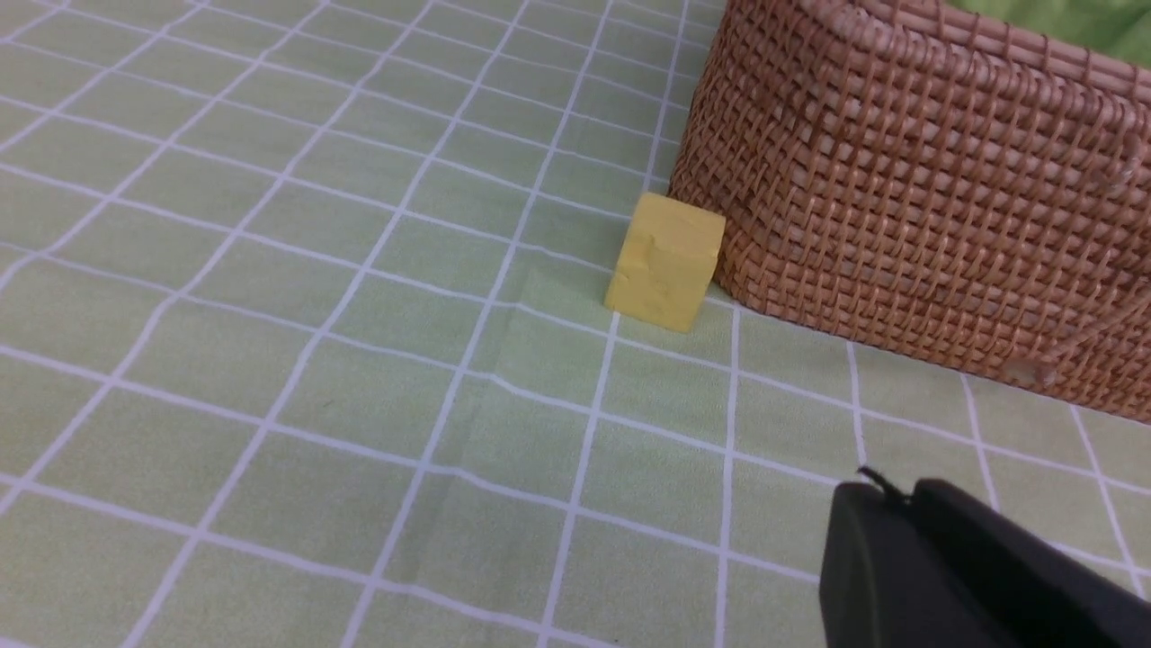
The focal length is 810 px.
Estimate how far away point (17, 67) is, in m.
0.340
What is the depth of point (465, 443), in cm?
25.2
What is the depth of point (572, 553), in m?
0.233
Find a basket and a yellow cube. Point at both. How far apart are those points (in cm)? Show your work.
Basket: at (908, 180), depth ~ 28.1 cm
Yellow cube: at (667, 262), depth ~ 29.2 cm
Difference in the image plane ~ 8.6 cm
Depth difference = 29.2 - 28.1 = 1.1 cm
Straight-line distance = sqrt(difference in the image plane**2 + depth difference**2) = sqrt(8.6**2 + 1.1**2) = 8.7 cm
